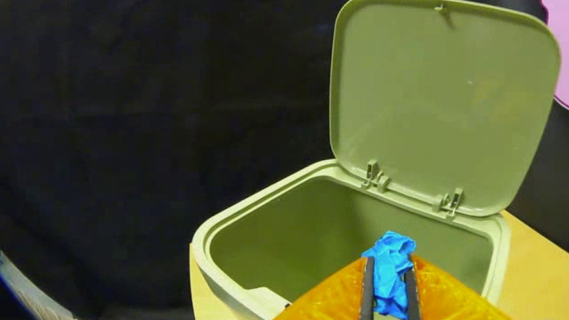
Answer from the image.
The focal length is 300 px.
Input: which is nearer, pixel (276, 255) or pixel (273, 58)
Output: pixel (276, 255)
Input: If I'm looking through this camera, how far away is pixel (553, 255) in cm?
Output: 40.8 cm or so.
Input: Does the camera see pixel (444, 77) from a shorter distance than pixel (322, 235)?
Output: Yes
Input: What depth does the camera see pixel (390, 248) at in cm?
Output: Estimated at 13.9 cm.
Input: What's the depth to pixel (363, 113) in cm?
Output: It's about 28.9 cm away.
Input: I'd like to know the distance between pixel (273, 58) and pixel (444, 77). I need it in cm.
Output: Looks like 54.6 cm.
